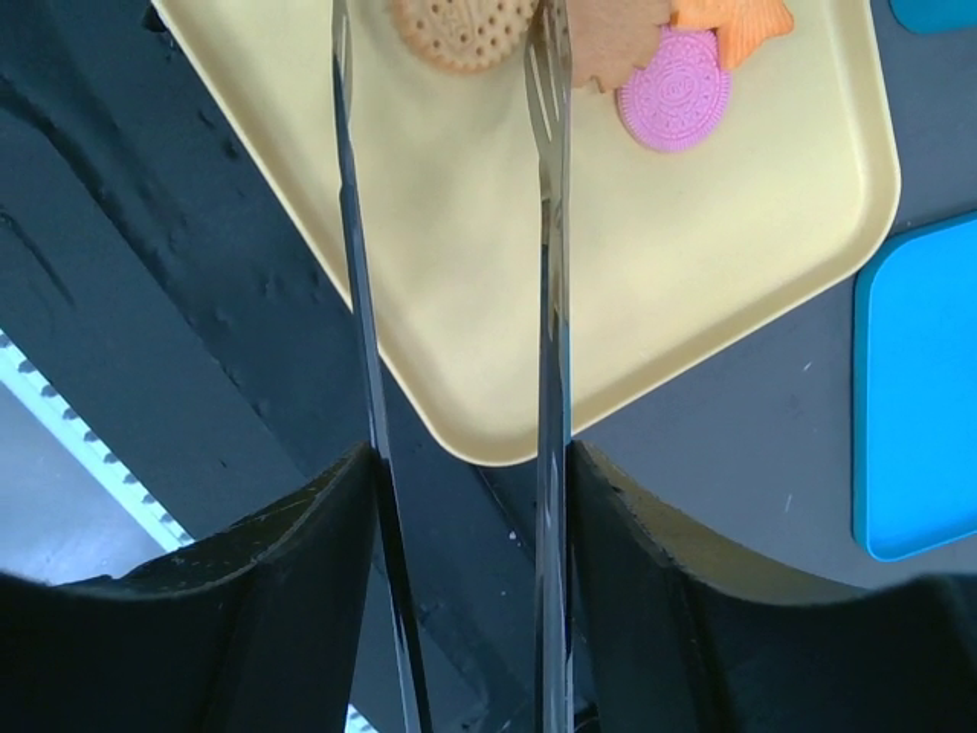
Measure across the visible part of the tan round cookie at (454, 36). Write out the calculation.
True size ≈ 4.0 cm
Edge pixels: (400, 36), (522, 36)
Size in the image = 522 − 400 = 122 px
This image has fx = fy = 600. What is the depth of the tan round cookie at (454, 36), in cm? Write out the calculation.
Distance from the camera = focal length × true size / size in the image = 600 × 4.0 / 122 = 19.7 cm
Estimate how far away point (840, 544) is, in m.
0.335
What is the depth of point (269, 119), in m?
0.201
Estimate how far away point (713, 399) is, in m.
0.282
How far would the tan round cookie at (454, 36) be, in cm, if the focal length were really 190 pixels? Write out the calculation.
Distance from the camera = focal length × true size / size in the image = 190 × 4.0 / 122 = 6.2 cm
